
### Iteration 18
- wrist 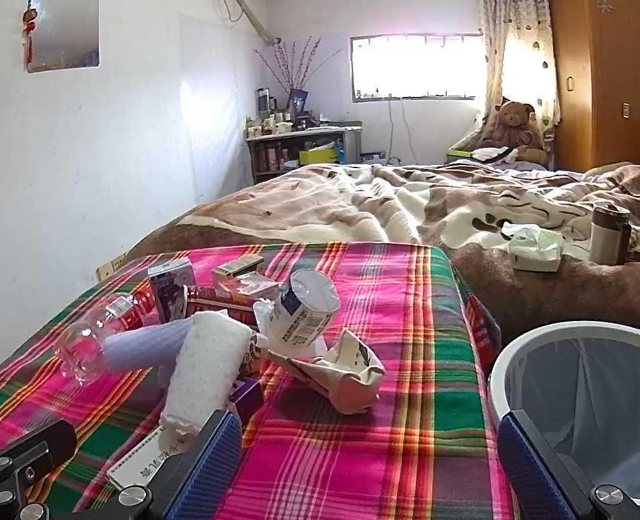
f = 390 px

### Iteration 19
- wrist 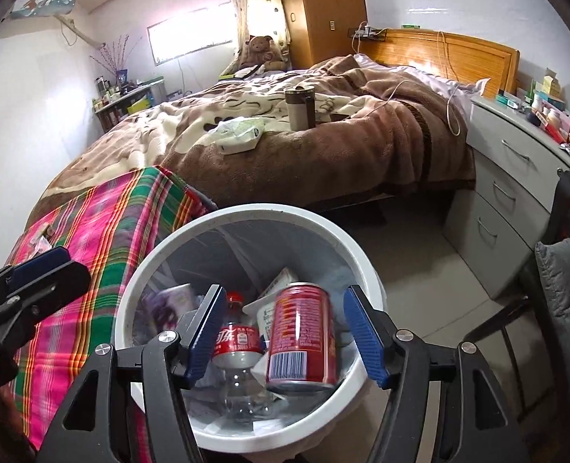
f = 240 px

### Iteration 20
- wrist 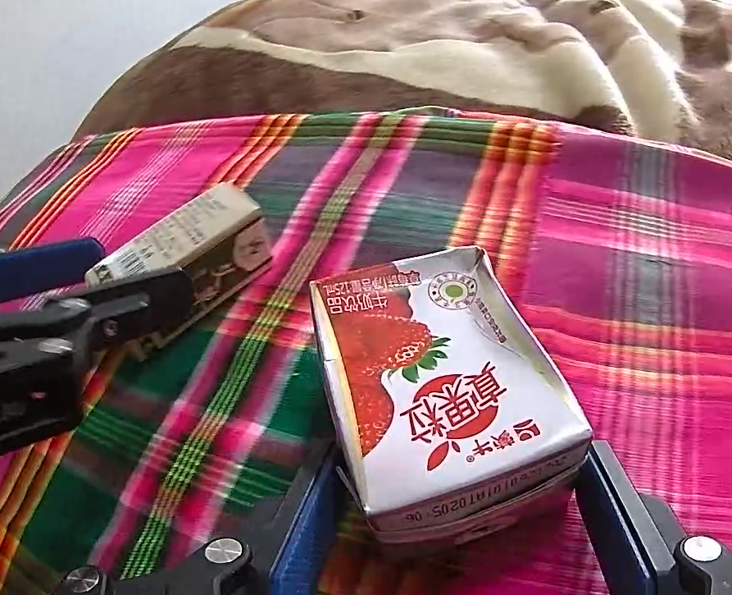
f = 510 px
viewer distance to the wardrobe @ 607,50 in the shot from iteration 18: 5 ft
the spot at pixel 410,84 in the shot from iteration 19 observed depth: 2 ft
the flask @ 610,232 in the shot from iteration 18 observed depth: 2 ft
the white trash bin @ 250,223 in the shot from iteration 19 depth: 1 ft
